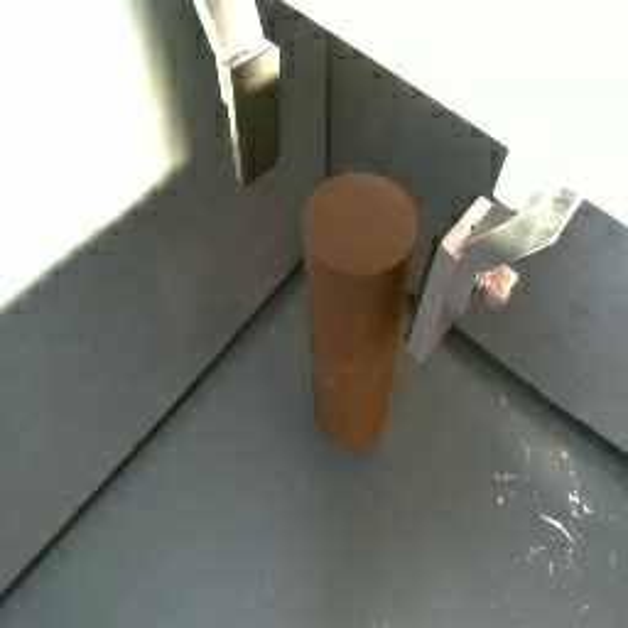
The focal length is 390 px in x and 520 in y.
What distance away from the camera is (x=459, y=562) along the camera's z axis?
0.567 ft

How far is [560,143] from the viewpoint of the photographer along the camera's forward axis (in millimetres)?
70

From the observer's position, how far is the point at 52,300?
0.578 feet

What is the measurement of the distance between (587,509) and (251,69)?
0.673 ft

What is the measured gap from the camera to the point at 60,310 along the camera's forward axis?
179 millimetres

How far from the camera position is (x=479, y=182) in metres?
0.215

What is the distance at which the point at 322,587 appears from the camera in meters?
0.171

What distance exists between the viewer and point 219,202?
22.0cm

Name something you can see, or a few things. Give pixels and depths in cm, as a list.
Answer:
- peg [352,307]: 13.3 cm

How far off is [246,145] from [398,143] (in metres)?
0.146

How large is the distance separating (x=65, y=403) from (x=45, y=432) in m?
0.013

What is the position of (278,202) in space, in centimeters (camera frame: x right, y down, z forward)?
(-1.8, -5.5, 24.7)

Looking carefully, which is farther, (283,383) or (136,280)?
(283,383)

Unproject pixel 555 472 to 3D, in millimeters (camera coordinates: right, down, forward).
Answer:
(124, 58, 189)

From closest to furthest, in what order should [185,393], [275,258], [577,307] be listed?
[577,307]
[185,393]
[275,258]

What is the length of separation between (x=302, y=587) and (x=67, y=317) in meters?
0.144

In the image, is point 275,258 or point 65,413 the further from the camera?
point 275,258

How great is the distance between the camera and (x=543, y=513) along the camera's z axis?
0.593 feet
